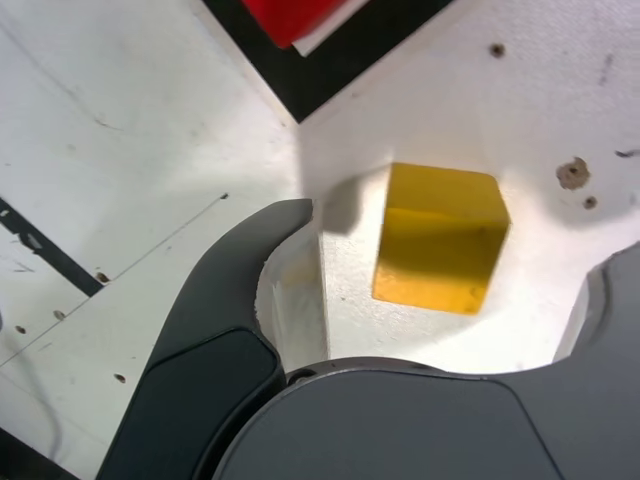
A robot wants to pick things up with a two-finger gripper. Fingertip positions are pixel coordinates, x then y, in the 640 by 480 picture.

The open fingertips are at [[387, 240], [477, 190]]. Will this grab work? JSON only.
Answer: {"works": false, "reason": "too_narrow"}

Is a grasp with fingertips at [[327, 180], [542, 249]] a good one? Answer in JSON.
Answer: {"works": true}

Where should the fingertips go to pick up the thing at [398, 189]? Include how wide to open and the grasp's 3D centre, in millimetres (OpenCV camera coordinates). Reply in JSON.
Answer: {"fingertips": [[356, 212], [512, 233]], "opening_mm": 62, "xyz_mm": [46, -7, 157]}

